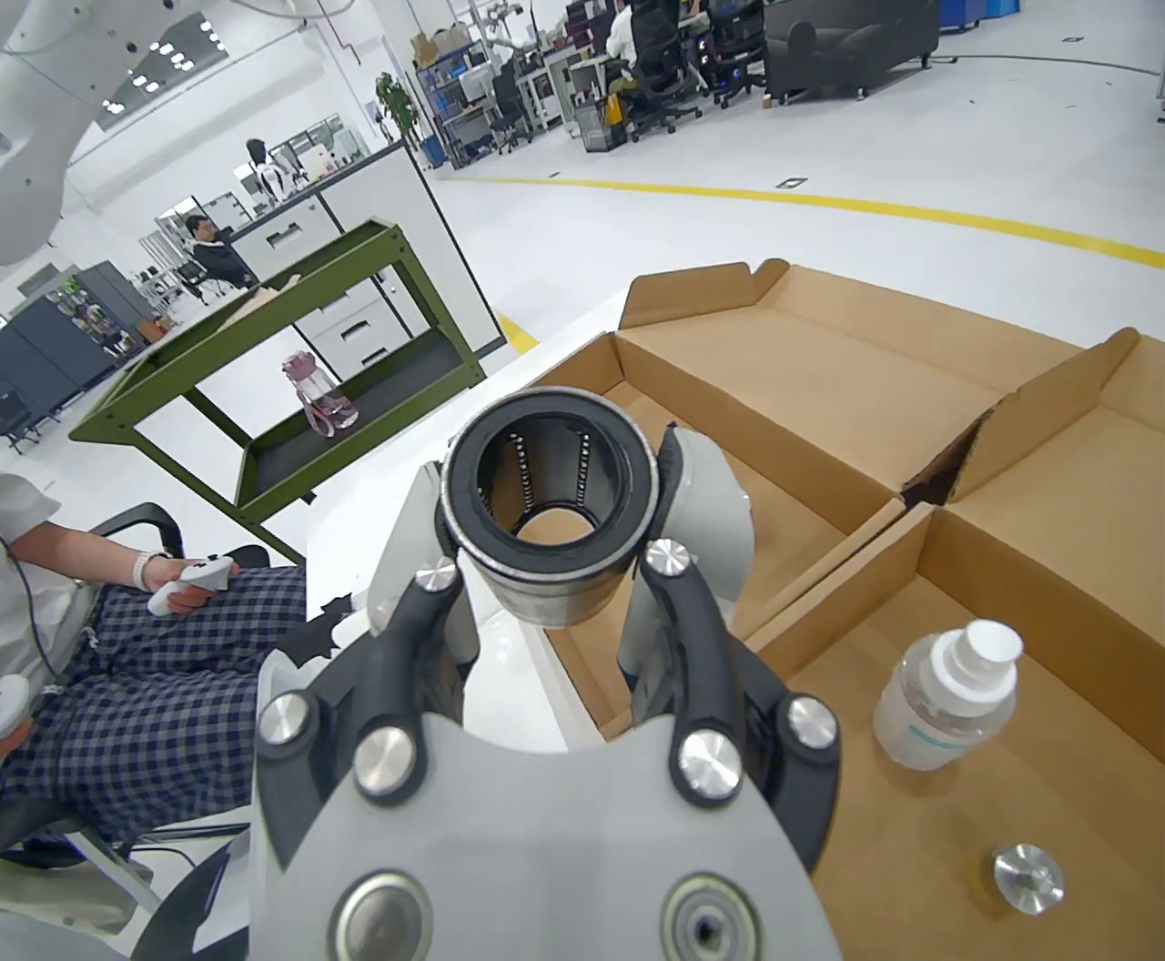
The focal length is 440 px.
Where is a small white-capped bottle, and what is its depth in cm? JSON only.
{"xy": [946, 693], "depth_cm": 14.0}
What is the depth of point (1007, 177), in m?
1.525
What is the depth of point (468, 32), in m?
4.898
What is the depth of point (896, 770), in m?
0.208
